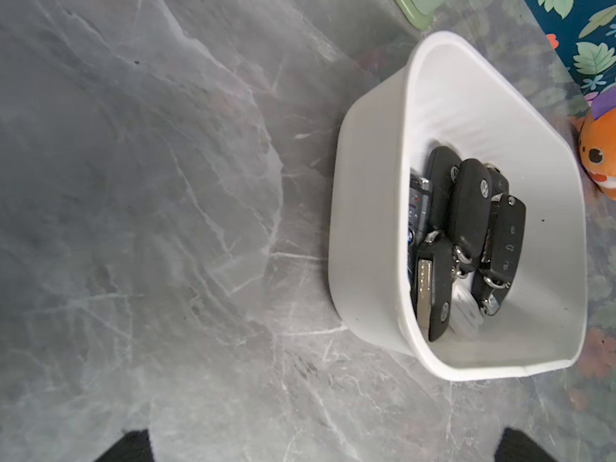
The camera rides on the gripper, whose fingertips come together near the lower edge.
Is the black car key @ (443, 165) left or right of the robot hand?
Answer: Right.
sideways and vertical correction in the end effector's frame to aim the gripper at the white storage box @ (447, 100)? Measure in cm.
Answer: Right by 7.4cm; up by 6.1cm.
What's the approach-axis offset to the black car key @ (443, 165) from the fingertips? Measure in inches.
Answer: 7.7in.
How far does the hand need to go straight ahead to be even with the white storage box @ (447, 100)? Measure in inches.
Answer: 7.2in.
